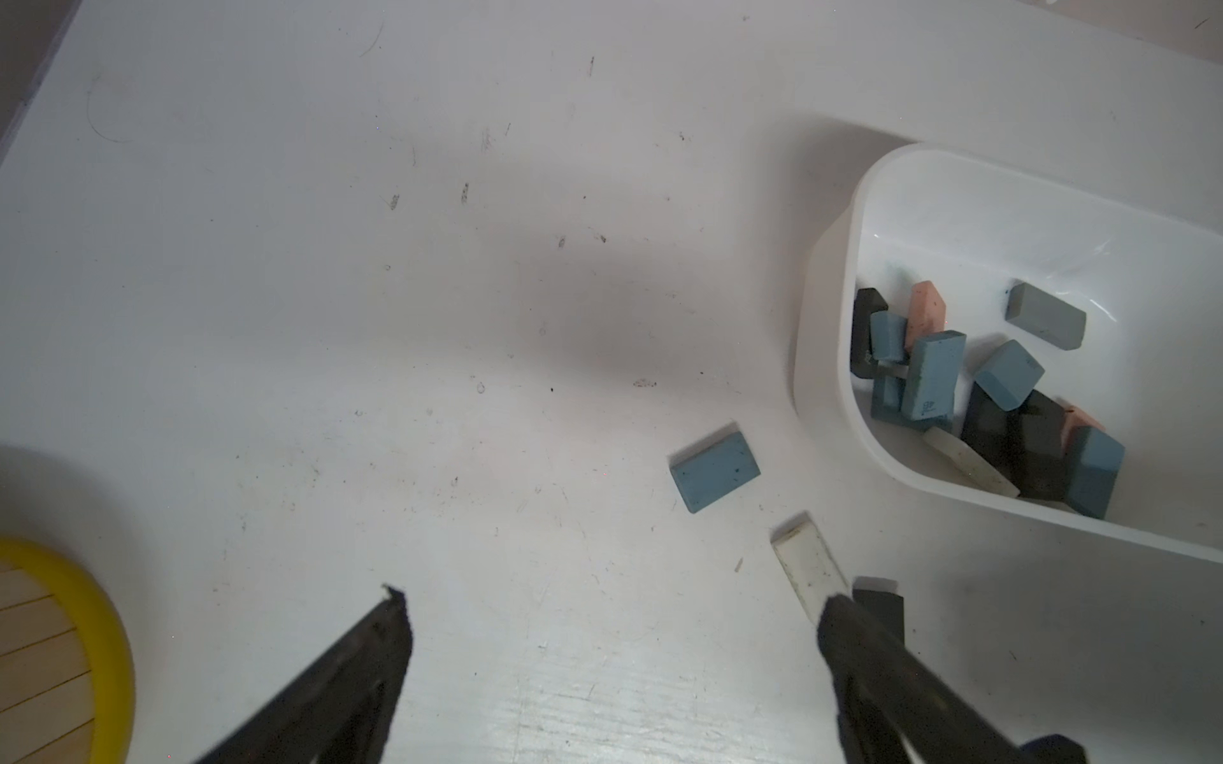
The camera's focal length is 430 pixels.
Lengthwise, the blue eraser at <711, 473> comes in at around 45 millimetres.
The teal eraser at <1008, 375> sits 249 millimetres from the camera.
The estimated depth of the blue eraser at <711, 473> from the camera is 233 millimetres.
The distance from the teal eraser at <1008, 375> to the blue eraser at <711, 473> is 184 millimetres.
